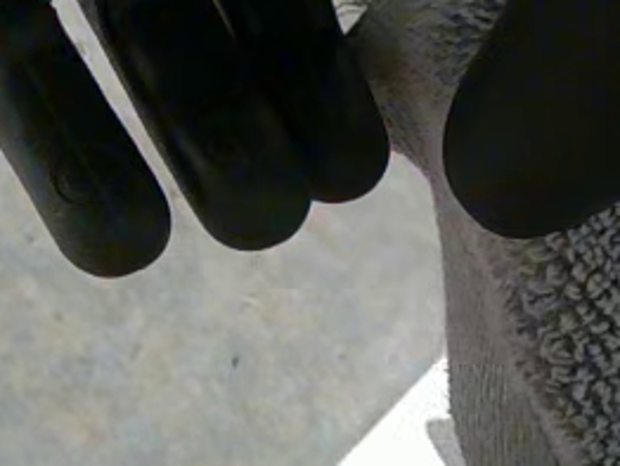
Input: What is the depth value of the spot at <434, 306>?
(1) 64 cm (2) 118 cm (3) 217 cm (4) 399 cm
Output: 1
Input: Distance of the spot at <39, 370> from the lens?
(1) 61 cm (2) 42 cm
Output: 1
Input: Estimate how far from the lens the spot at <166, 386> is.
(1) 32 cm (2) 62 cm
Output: 2
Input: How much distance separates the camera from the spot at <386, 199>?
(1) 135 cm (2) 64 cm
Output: 2
